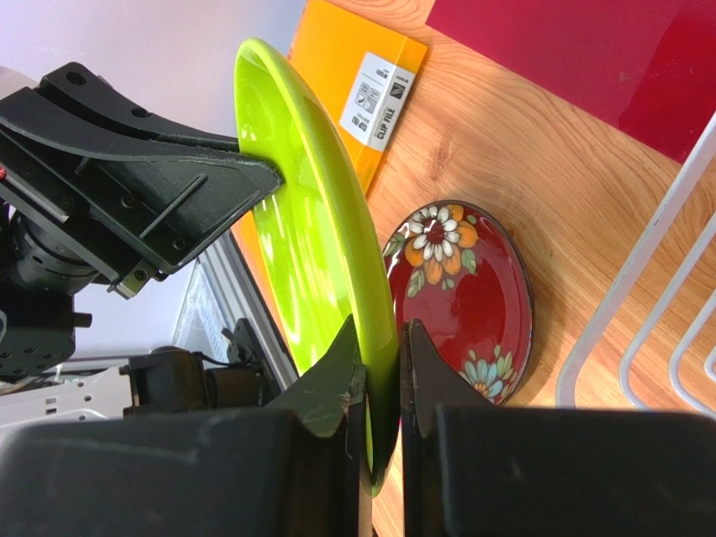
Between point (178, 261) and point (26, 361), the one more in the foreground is point (178, 261).
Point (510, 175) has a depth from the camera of 32 cm.
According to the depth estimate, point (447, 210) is 35 cm from the camera.
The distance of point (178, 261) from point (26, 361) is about 16 cm.
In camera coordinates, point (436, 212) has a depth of 36 cm.
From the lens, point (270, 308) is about 61 cm away.
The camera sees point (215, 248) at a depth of 76 cm.
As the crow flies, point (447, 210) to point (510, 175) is 5 cm.
